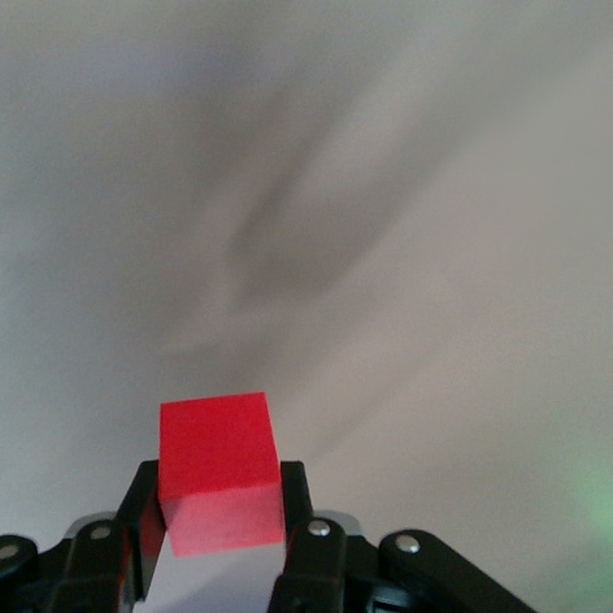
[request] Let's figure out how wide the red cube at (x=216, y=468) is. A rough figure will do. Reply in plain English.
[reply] Measured across, the red cube at (x=216, y=468) comes to 35 mm.
